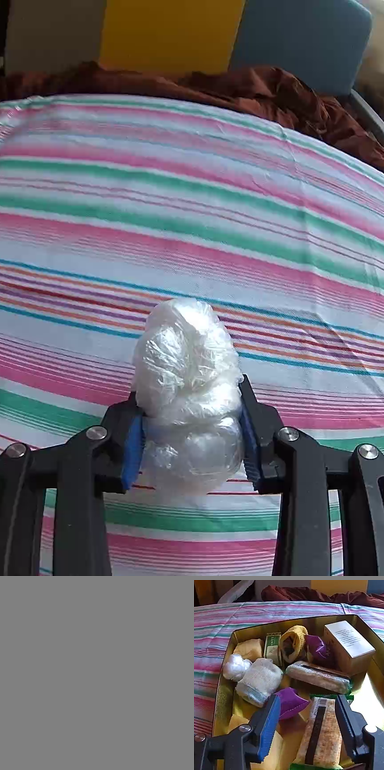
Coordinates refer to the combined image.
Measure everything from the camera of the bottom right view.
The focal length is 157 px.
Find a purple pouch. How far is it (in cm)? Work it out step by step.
Pixel: (292, 704)
Edges: (283, 688), (296, 715)
Span in pixels = √((296 - 283)² + (715 - 688)²) = 30 px
Real span ≈ 3.9 cm
Distance = focal length · real span / span in pixels = 157 · 3.9 / 30 = 20.4 cm
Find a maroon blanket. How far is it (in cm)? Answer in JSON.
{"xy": [349, 597], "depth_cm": 52.1}
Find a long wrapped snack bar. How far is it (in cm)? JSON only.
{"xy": [322, 736], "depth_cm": 16.4}
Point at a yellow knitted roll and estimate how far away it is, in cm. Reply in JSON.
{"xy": [294, 642], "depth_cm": 26.4}
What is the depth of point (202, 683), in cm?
25.4
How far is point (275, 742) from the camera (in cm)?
16.1
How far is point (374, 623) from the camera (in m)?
0.414
